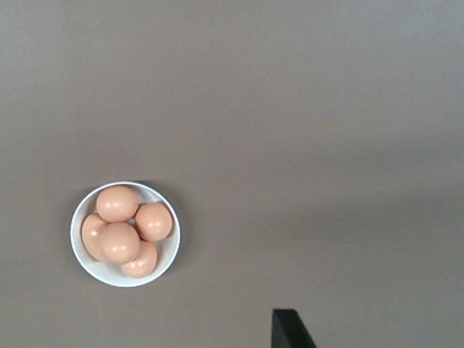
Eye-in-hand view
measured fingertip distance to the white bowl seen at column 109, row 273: 0.38 m
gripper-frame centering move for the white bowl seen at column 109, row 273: left 0.05 m, down 0.12 m
